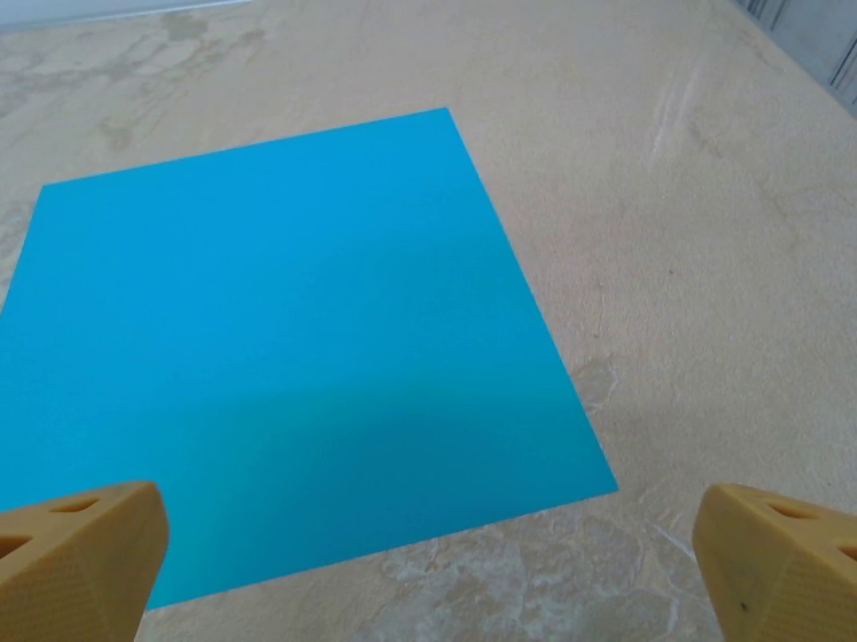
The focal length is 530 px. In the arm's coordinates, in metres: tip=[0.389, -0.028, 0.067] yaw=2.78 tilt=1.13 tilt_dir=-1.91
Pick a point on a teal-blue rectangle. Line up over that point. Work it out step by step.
Teal-blue rectangle: at (289, 331)
Spot straight below the gripper: (440, 577)
Offset right in the image ~ -0.052 m
Offset up in the image ~ 0.080 m
Image right, in the arm's axes = (cos(yaw), sin(yaw)) = (cos(2.78), sin(2.78)) = (-0.935, 0.354)
Image up, in the arm's axes = (-sin(yaw), cos(yaw)) = (-0.354, -0.935)
Move = offset right * image right + offset up * image up = -0.052 * (-0.935, 0.354) + 0.080 * (-0.354, -0.935) = (0.020, -0.093) m
Goal = tip + move = (0.389, -0.028) + (0.020, -0.093) = (0.409, -0.121) m
Length of the move = sqrt(0.020**2 + (-0.093)**2) = 0.095 m
Lined up before moving (within 0.02 m)? 0.095 >= 0.02, so no
